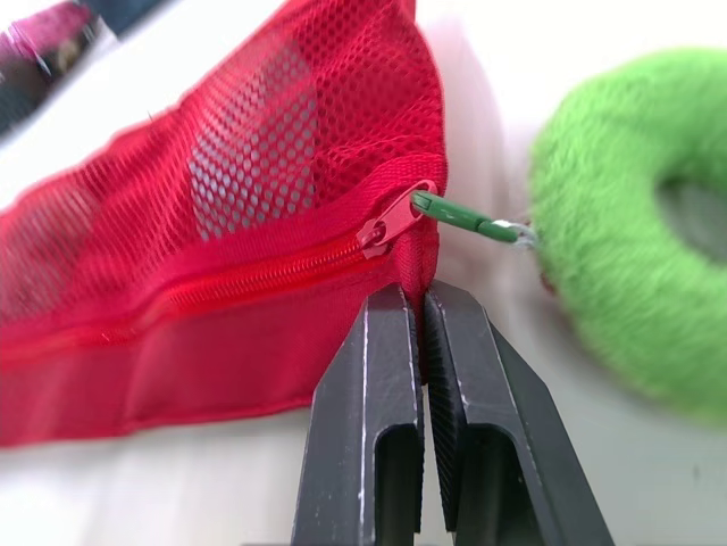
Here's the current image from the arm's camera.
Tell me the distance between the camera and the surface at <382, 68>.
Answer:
12.4 cm
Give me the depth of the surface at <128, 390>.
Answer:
14.7 cm
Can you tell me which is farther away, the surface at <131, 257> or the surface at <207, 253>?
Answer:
the surface at <131, 257>
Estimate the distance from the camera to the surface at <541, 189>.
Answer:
8.3 cm
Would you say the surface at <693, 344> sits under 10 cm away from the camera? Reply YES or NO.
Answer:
YES
